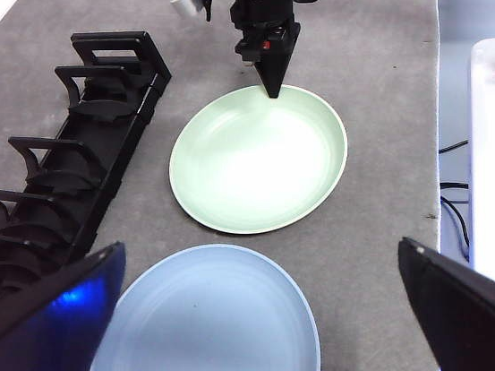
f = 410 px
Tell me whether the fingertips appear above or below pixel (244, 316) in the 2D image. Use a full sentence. In the 2D image, the fingertips are above pixel (244, 316).
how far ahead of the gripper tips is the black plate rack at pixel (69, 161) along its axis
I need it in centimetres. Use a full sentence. Measured along the approach axis, the fingertips are short of the black plate rack at pixel (69, 161) by 36.3 cm.
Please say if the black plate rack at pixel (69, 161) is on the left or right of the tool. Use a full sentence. Measured against the claw, the black plate rack at pixel (69, 161) lies left.
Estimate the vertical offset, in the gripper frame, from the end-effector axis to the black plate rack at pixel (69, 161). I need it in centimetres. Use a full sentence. The up/down offset of the black plate rack at pixel (69, 161) from the tool axis, in the gripper's frame, is 9.5 cm down.
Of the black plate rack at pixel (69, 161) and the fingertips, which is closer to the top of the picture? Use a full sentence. The black plate rack at pixel (69, 161) is closer to the top edge than the fingertips.
